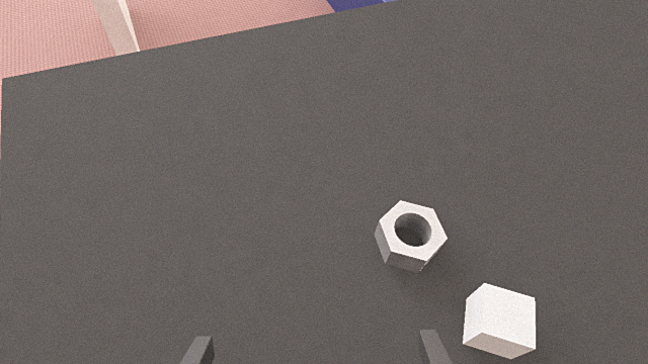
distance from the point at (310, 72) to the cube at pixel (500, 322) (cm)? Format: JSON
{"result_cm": 25.7}
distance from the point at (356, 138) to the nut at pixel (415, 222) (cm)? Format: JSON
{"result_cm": 9.1}
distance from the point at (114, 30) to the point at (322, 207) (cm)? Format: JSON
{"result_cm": 125.6}
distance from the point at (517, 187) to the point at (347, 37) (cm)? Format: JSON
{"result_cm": 21.8}
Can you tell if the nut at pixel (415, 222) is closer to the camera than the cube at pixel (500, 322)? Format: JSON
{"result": false}
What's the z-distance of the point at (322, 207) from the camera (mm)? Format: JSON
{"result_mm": 277}
